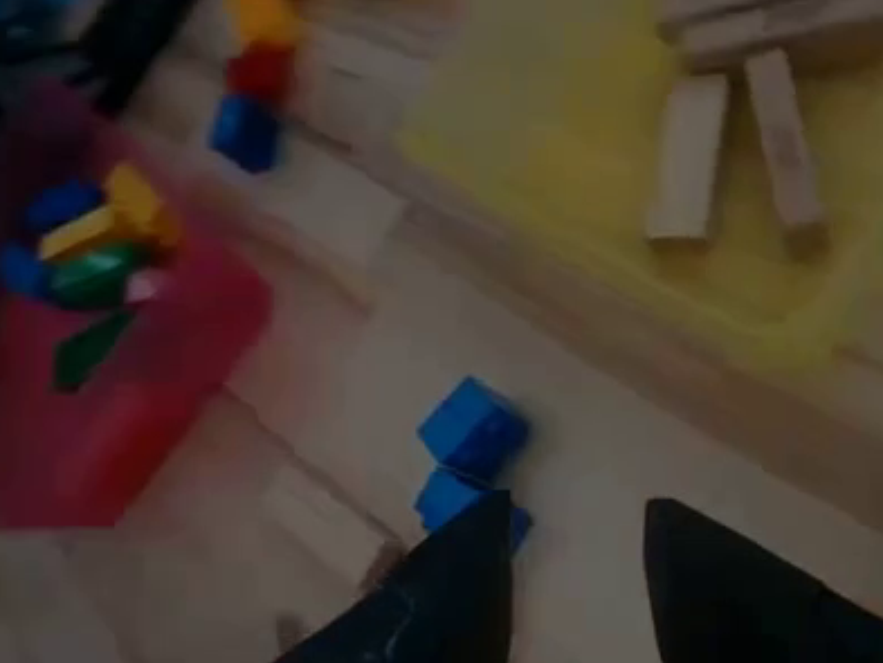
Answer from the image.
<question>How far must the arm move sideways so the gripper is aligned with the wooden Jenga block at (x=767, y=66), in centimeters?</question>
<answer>Right: 8.3 centimeters</answer>
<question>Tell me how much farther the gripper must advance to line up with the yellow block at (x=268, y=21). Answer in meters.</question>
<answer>0.401 meters</answer>
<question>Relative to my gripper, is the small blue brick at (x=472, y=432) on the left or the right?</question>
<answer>Left</answer>
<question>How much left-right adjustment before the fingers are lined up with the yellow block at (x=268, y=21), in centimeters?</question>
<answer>Left: 16.4 centimeters</answer>
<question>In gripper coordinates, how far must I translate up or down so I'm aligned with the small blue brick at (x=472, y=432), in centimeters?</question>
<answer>Down: 5.5 centimeters</answer>
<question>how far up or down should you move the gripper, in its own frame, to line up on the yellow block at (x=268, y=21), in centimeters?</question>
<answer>Up: 11.4 centimeters</answer>
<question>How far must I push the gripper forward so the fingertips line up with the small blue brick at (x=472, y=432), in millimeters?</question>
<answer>158 millimeters</answer>
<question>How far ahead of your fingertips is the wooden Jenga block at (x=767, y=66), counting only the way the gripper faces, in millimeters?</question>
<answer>202 millimeters</answer>
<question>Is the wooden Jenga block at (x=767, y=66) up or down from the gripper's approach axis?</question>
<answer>Up</answer>
